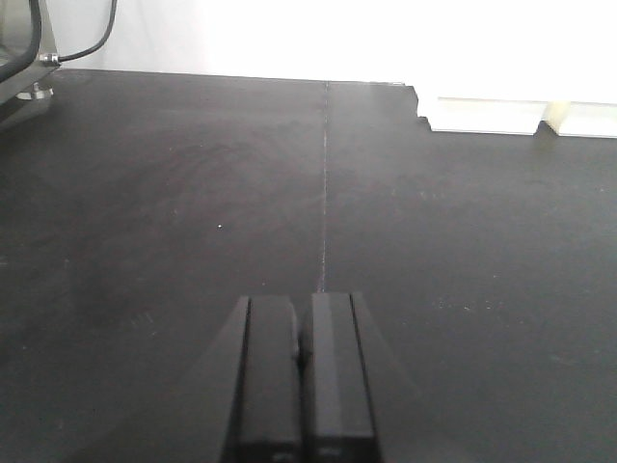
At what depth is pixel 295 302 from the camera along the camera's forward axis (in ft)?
1.104

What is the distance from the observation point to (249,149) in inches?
21.59

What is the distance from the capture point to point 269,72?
31.02 inches

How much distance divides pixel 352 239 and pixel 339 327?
308 mm

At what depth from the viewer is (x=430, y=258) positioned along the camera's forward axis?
382 millimetres

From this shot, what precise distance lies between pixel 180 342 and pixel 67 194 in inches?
9.10

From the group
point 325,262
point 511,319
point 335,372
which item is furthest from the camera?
point 325,262

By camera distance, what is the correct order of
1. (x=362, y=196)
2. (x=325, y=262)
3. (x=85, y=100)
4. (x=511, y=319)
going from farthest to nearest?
(x=85, y=100)
(x=362, y=196)
(x=325, y=262)
(x=511, y=319)

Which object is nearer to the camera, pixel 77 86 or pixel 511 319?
pixel 511 319

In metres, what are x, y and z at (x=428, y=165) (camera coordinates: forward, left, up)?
(0.525, -0.143, 0.051)

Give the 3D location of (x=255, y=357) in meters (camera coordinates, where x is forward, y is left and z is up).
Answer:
(0.089, 0.008, -0.027)

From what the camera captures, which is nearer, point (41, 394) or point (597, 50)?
point (41, 394)

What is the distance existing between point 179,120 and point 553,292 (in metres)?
0.469

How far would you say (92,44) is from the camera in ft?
2.498

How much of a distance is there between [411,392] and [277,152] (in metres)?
0.477

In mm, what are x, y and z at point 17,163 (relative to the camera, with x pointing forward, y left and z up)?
(505, 297, 50)

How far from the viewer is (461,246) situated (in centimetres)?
39.8

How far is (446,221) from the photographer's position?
0.429 m

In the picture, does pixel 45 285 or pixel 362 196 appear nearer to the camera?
pixel 45 285

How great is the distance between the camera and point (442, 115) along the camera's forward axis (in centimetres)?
59.3

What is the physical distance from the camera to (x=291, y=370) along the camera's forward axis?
86 millimetres

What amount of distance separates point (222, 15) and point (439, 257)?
551 mm

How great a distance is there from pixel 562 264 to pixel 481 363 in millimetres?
138
